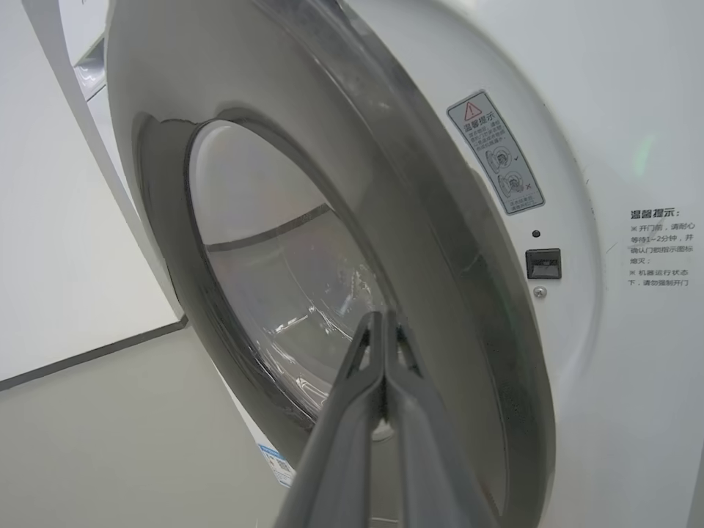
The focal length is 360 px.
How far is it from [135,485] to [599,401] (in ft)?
3.292

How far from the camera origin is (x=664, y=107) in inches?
7.11

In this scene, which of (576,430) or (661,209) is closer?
(661,209)

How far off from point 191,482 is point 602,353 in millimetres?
901

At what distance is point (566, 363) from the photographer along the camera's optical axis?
269mm

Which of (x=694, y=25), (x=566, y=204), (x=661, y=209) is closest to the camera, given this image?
(x=694, y=25)

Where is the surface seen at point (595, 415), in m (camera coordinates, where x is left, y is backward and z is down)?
(-0.195, -0.266, 0.121)

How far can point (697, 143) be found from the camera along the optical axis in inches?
6.97

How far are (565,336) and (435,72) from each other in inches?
8.66

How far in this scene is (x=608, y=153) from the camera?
0.208 metres

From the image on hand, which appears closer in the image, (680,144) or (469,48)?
(680,144)

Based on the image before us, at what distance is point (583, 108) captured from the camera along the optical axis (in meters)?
0.209

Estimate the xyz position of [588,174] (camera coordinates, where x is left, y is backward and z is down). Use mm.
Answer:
(-148, -220, -56)

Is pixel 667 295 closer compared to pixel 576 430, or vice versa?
pixel 667 295

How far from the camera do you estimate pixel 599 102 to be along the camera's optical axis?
20.1cm

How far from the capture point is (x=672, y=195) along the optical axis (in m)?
0.192

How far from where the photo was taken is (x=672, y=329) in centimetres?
21.5

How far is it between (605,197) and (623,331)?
3.84 inches

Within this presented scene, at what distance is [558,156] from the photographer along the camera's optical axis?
0.233 m

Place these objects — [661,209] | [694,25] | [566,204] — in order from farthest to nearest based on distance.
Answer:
[566,204] > [661,209] > [694,25]

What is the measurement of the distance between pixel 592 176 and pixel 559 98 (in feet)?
0.169

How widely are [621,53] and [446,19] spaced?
0.356ft

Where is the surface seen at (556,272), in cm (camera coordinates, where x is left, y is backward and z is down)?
(-15.3, -26.0, 0.6)
